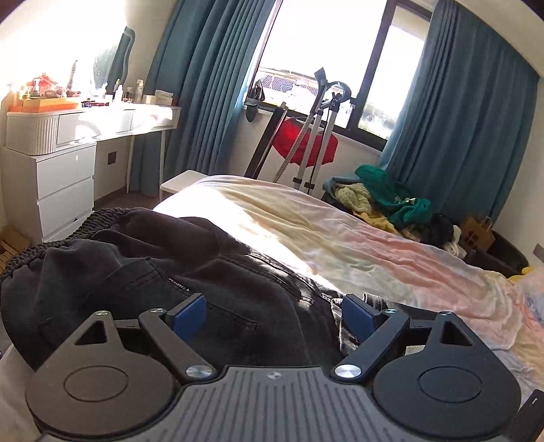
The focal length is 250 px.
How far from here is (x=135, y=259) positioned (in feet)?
0.803

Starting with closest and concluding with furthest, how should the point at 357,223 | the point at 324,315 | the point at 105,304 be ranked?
1. the point at 105,304
2. the point at 324,315
3. the point at 357,223

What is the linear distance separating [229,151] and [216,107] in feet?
1.141

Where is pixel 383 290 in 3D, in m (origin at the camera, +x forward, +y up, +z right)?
(0.492, -0.112, 0.226)

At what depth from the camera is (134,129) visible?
1152mm

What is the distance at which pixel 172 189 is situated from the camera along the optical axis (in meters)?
1.148

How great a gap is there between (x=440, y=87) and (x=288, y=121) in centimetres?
120.4

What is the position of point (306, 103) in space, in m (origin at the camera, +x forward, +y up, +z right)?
(1.772, 1.035, 0.246)

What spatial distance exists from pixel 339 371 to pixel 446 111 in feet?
6.836

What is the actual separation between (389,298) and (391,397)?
19.18 inches

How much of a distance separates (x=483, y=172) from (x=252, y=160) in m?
1.899

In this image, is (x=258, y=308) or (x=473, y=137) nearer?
(x=258, y=308)

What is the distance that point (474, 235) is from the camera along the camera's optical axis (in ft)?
4.938

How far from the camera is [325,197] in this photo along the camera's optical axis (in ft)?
5.278

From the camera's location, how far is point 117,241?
10.42 inches

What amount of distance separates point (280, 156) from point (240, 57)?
0.793m

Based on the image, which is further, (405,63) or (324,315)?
(405,63)

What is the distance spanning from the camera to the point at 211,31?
4.462 ft

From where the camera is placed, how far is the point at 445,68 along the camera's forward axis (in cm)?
124.1

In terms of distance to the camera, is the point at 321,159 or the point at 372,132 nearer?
the point at 321,159

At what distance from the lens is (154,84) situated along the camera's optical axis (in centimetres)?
153.4

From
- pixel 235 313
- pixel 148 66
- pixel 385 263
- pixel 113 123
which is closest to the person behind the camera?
pixel 235 313

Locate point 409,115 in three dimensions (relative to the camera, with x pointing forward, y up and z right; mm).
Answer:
(1437, 848, 935)
